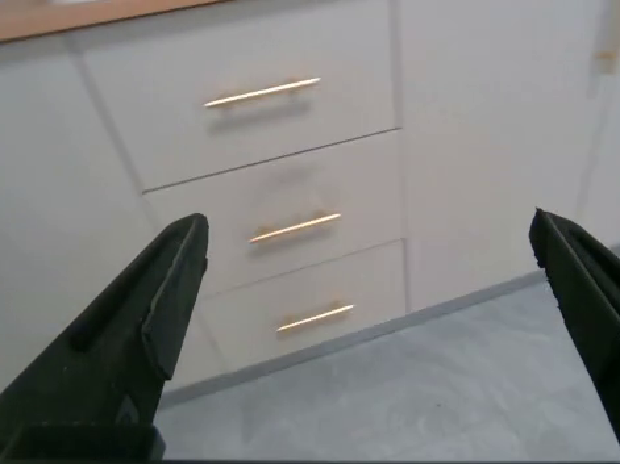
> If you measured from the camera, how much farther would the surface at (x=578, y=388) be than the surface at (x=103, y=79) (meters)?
Depth-wise, the surface at (x=578, y=388) exceeds the surface at (x=103, y=79) by 0.311 m.
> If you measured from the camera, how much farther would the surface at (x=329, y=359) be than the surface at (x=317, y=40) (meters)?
Depth-wise, the surface at (x=329, y=359) exceeds the surface at (x=317, y=40) by 0.392 m.
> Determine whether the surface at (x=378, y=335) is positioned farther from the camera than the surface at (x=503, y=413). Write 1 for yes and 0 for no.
1
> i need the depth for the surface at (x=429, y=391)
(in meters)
From the lens, the surface at (x=429, y=391) is about 0.867 m away.
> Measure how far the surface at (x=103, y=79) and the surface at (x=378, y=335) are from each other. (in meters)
The surface at (x=378, y=335) lies at a distance from the surface at (x=103, y=79) of about 0.731 m.
